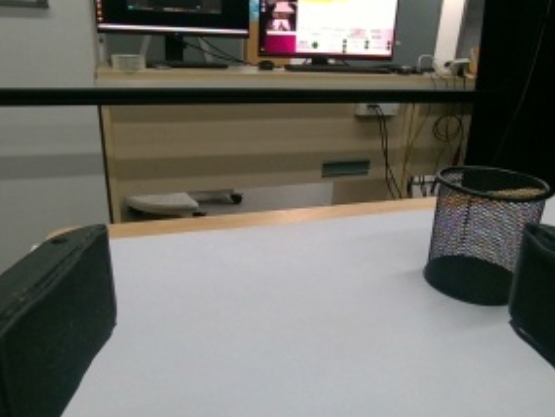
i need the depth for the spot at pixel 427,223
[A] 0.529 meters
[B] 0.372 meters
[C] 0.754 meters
[A]
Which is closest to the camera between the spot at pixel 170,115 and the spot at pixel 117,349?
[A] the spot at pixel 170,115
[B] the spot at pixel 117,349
[B]
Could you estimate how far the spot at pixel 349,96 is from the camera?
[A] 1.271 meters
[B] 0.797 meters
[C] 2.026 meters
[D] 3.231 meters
[A]
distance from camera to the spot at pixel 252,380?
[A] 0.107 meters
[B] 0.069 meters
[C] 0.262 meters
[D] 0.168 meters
[C]
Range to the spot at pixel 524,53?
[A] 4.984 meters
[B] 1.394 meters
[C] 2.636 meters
[B]
